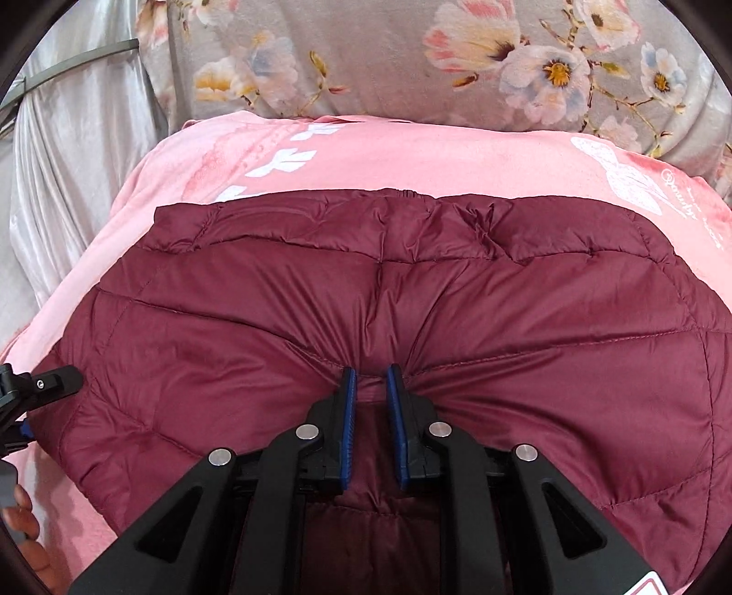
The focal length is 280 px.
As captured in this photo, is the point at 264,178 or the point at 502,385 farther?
the point at 264,178

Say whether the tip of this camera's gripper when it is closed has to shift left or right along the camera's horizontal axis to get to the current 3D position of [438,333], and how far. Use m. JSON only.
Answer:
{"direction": "right", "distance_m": 0.029}

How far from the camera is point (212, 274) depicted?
0.496 ft

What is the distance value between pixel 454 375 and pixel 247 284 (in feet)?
0.37

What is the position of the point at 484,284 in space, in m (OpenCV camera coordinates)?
(0.055, -0.010, 0.124)

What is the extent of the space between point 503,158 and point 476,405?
366 mm

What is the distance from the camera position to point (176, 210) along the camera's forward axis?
0.666 feet

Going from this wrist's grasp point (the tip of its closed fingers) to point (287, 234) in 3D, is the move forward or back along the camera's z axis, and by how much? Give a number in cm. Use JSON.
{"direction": "forward", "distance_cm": 3.7}

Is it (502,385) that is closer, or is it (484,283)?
(502,385)

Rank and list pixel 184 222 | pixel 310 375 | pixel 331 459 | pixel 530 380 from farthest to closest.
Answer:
pixel 184 222, pixel 310 375, pixel 530 380, pixel 331 459

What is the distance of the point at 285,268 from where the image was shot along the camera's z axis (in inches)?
5.71

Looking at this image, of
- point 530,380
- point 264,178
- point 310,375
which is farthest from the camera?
point 264,178

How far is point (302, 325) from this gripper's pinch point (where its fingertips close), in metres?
0.04

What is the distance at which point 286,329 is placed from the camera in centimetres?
12.9

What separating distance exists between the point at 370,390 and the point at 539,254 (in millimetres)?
113

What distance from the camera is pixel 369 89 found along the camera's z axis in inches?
17.73

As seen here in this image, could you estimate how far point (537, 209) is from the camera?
0.484ft

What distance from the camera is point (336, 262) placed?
0.15 metres

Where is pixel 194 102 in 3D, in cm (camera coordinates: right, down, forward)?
(-43.9, -51.8, 47.3)

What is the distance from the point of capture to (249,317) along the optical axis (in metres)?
0.13

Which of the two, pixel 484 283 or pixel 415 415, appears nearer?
pixel 415 415

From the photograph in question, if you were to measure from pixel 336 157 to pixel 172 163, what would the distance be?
0.34 m

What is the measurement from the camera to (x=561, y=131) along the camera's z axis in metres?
0.42

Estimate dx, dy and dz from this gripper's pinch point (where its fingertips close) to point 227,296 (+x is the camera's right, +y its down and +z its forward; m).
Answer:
(-0.077, -0.042, 0.011)

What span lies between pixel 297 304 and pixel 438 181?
9.79 inches

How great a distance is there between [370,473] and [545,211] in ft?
0.56

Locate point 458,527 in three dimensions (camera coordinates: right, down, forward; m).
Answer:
(0.018, 0.044, 0.041)
